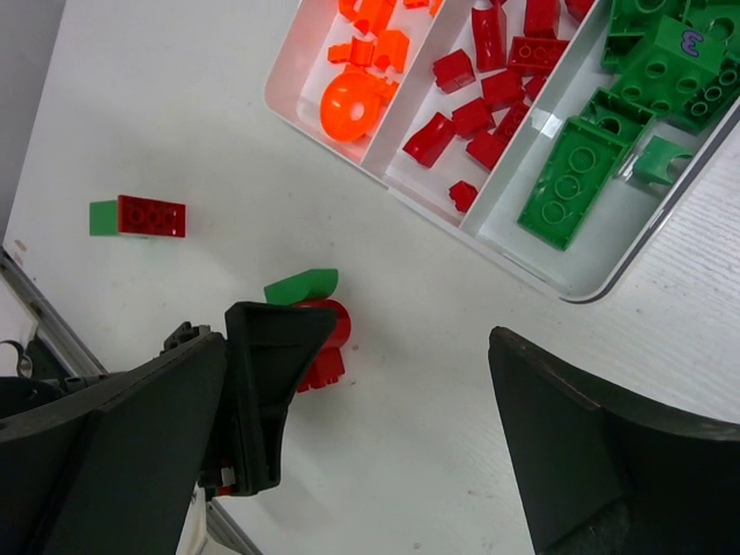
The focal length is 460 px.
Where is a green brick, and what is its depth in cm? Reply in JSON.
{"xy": [674, 60], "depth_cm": 19.9}
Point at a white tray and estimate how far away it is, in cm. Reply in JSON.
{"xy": [630, 211], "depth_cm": 24.2}
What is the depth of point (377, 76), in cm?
31.6
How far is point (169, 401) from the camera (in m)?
0.108
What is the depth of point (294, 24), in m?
0.316
